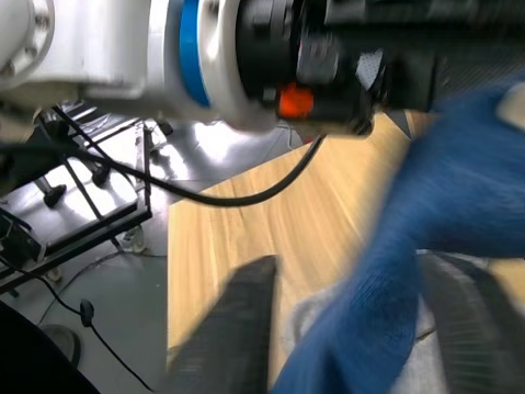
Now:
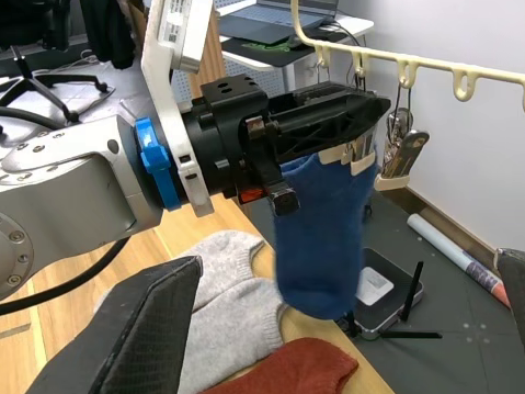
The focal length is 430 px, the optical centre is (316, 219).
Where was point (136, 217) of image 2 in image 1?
moved
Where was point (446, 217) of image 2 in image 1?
out of view
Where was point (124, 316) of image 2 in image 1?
on the gripper
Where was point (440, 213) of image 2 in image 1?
out of view
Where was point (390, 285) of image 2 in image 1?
out of view
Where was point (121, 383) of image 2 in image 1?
on the gripper
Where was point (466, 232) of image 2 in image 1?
out of view
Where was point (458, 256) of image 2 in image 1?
out of view
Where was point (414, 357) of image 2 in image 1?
out of view
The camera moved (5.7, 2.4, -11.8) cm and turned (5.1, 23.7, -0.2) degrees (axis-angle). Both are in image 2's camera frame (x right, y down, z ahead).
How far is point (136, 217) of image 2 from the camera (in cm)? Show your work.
Match in image 1: it moved, so can't triangulate
Depth ≈ 21.5 cm
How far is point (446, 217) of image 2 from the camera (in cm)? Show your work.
Match in image 1: out of view, so can't triangulate
Depth ≈ 136.7 cm
